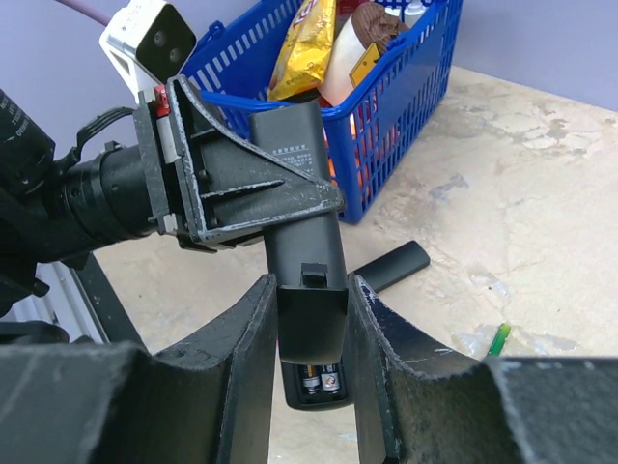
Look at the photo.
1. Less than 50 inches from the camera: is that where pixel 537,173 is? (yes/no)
yes
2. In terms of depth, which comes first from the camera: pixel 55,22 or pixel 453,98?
pixel 55,22
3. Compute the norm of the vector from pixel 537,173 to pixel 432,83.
7.6 inches
